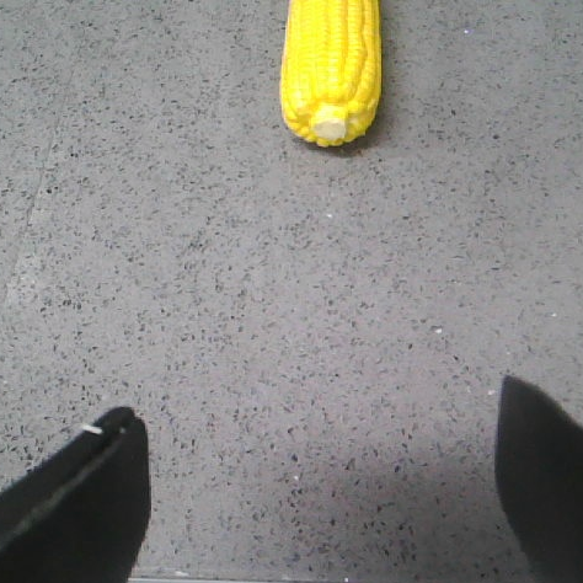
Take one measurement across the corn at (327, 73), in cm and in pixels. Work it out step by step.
Actual span ≈ 4.9 cm
Endpoints: (282, 73), (380, 73)
Span in the image = 380 - 282 = 98 px
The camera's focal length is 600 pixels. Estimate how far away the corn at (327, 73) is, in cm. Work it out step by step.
Distance from the camera = focal length · actual span / span in the image = 600 · 4.9 / 98 = 30.0 cm
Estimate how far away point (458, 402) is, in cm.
25.8
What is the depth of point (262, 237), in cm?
29.6
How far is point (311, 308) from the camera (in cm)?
27.8
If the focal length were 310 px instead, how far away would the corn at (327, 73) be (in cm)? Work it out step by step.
Distance from the camera = focal length · actual span / span in the image = 310 · 4.9 / 98 = 15.5 cm
